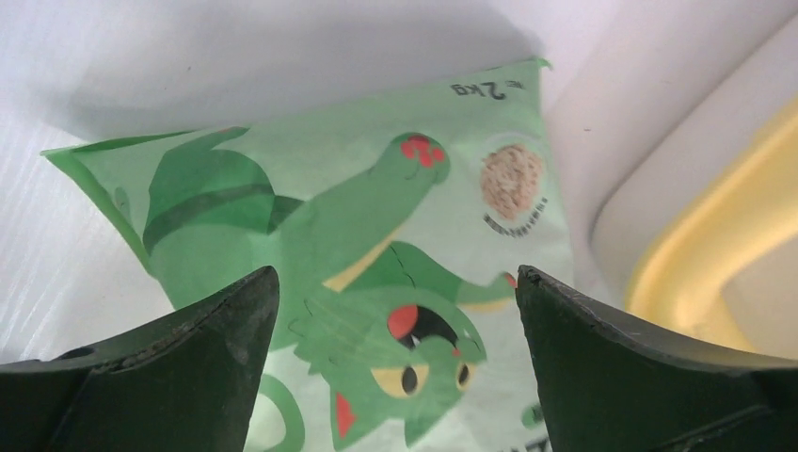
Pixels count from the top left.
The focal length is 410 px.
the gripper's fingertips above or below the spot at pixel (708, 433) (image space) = above
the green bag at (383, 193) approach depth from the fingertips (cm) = 4
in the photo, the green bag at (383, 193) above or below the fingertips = above
